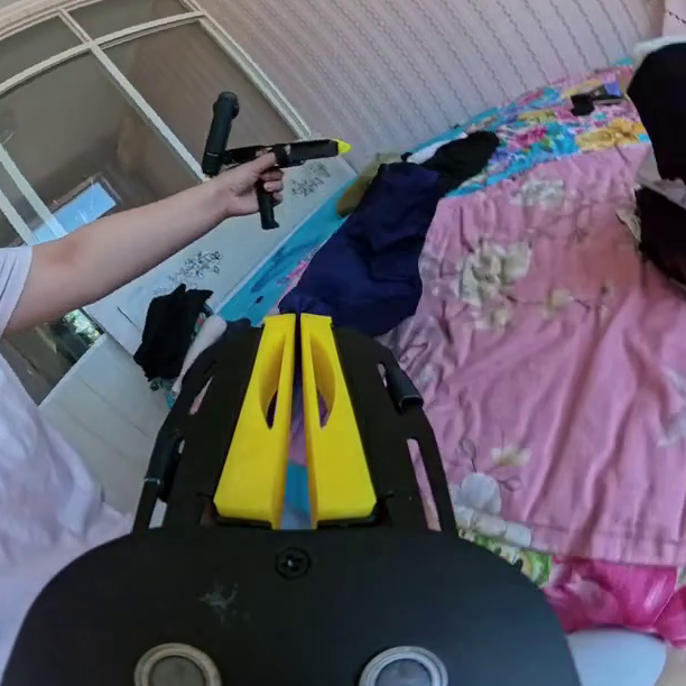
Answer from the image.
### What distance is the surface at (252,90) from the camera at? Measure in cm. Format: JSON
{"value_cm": 191.1}

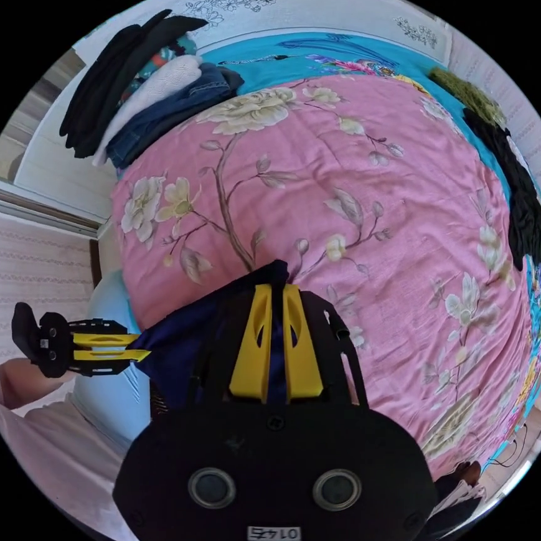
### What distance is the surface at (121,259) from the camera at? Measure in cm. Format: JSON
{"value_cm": 26.5}

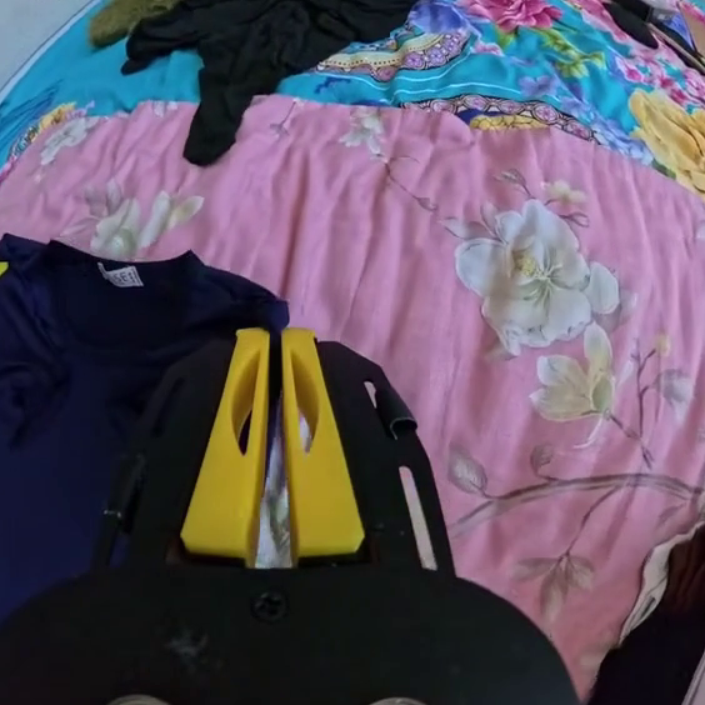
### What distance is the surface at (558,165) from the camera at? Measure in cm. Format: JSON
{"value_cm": 28.8}

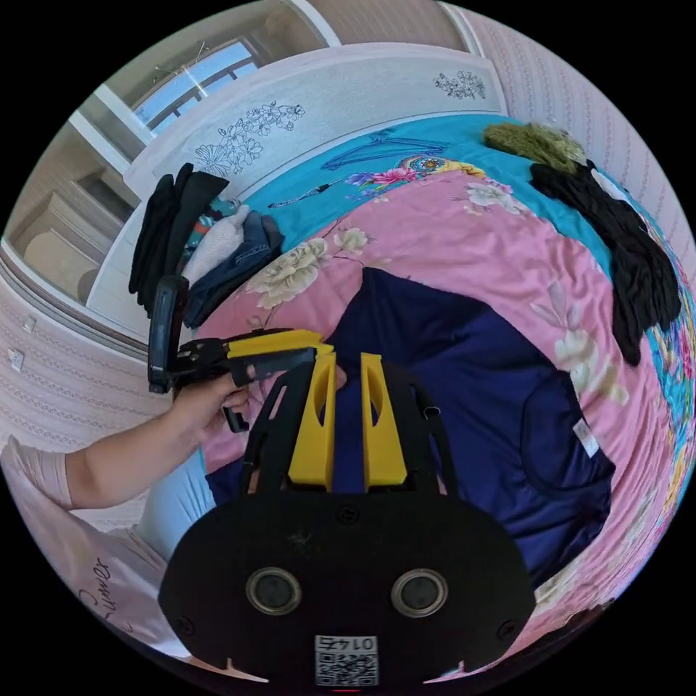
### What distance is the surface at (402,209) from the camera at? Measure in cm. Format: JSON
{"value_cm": 33.8}

